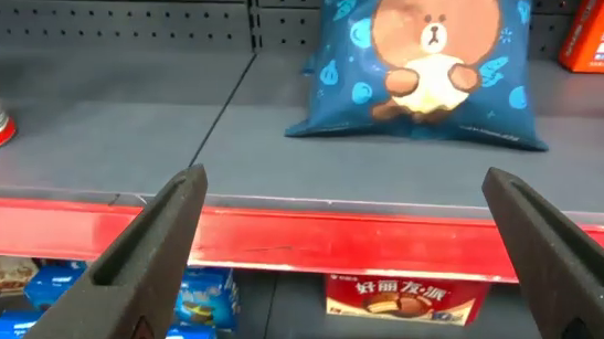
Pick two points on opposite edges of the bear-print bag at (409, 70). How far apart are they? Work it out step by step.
Real size ≈ 16.3 cm
Edges: (311, 70), (526, 70)
Apparent size = 526 - 311 = 215 px
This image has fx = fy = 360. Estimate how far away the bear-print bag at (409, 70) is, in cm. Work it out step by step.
Depth = focal length * real size / apparent size = 360 * 16.3 / 215 = 27.3 cm
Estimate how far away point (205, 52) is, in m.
0.472
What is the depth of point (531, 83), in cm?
41.0
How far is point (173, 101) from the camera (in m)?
0.362
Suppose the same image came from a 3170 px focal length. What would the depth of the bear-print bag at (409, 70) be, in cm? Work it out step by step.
Depth = focal length * real size / apparent size = 3170 * 16.3 / 215 = 240.3 cm
